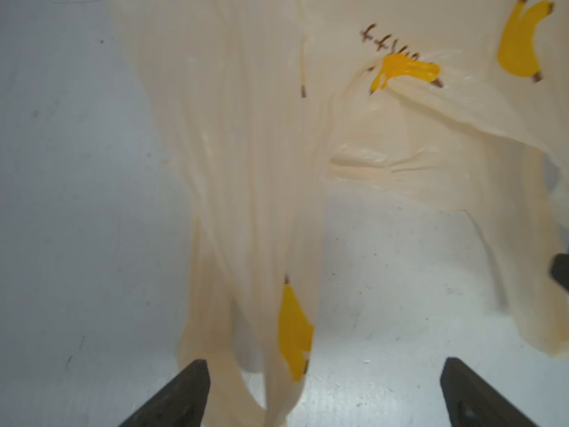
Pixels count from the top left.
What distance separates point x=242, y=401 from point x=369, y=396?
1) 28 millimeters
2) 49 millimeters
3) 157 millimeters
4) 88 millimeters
4)
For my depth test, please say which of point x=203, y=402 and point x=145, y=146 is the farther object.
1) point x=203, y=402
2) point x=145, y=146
2)
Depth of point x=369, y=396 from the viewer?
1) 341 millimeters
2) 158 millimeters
2)
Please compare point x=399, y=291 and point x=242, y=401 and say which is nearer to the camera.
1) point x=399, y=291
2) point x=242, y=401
2)
